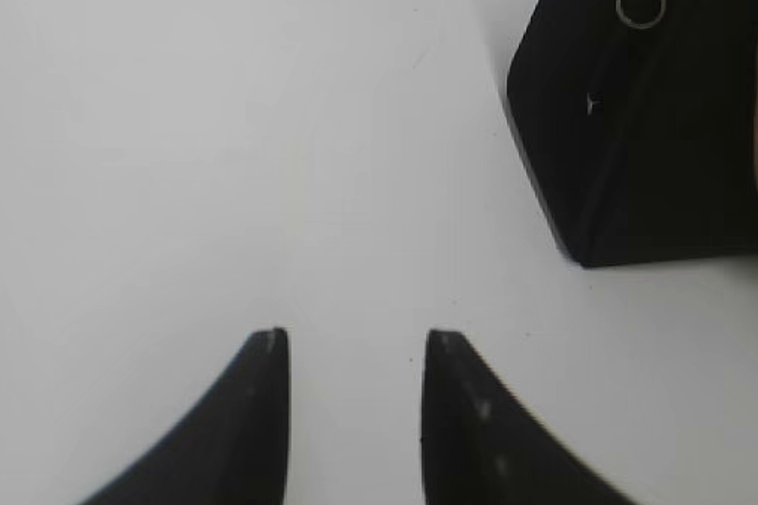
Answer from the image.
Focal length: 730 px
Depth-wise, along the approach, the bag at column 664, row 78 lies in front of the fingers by 20.9 centimetres.
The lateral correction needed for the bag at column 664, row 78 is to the right.
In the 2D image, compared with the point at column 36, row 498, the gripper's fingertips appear higher.
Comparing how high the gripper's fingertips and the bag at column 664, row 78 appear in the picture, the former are lower.
